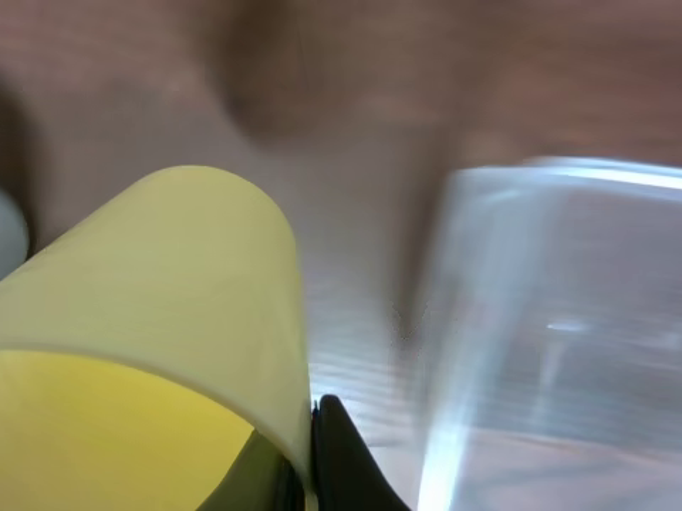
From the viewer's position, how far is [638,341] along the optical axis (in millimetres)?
290

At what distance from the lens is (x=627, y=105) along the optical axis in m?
0.25

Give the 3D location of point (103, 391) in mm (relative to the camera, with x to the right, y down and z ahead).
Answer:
(-63, 36, 115)

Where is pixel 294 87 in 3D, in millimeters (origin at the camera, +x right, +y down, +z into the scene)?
(-24, -85, 232)

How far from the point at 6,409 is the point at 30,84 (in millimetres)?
191

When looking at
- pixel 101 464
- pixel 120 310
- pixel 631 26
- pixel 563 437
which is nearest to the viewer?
pixel 120 310

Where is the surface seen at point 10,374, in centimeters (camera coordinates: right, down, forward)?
(-7.4, 2.7, 9.6)

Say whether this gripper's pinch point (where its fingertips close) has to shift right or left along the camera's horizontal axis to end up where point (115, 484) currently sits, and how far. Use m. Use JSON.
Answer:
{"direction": "left", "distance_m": 0.044}

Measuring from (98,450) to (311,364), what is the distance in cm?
17.4

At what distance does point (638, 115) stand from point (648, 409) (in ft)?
0.59

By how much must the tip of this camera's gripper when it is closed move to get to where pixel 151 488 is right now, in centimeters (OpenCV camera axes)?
(-3.6, 2.2, 1.2)

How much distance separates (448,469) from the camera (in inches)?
12.00

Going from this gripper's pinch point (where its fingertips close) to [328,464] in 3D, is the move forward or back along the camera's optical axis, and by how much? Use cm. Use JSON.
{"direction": "back", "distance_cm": 2.9}

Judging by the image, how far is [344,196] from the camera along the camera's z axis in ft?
0.82

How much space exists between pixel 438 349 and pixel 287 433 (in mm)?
222

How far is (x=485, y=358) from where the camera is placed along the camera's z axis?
0.28 meters

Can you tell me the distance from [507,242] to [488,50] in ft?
0.33

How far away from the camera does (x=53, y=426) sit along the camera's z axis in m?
0.10

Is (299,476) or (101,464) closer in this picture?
(299,476)

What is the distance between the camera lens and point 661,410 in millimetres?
306

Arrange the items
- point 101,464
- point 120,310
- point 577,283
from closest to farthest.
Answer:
point 120,310 → point 101,464 → point 577,283

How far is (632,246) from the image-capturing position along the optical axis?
0.27 metres

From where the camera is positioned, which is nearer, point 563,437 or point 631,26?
point 631,26

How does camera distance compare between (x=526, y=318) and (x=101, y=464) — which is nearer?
(x=101, y=464)

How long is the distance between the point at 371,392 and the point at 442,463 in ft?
0.24

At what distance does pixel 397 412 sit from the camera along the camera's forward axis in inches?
11.40

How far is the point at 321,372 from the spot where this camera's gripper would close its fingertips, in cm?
18.6
